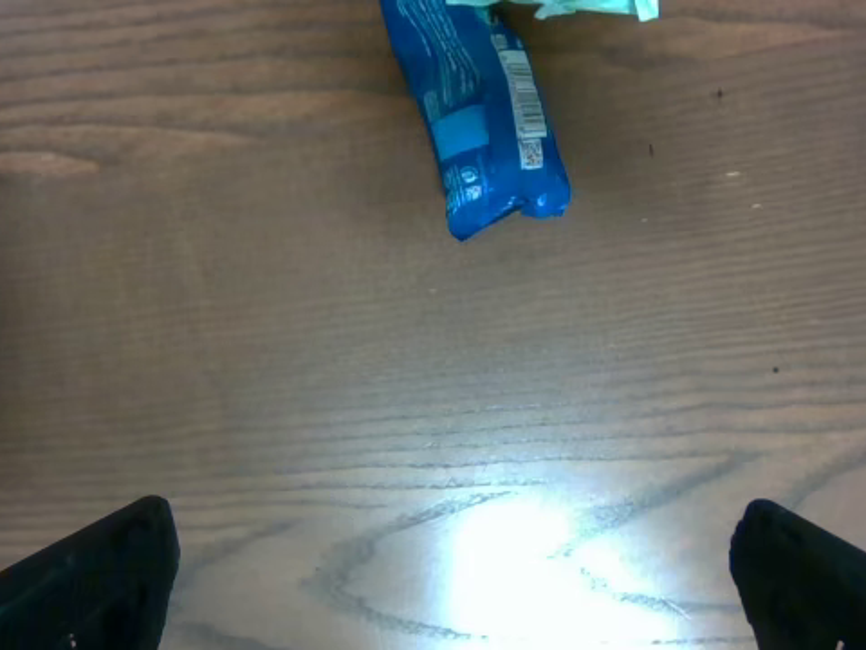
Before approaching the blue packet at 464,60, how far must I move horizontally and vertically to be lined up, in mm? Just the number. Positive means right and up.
[6, 65]
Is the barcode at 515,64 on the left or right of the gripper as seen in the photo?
right
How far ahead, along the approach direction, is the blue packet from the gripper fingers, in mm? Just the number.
185
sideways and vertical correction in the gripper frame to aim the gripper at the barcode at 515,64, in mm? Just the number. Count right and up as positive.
[26, 63]
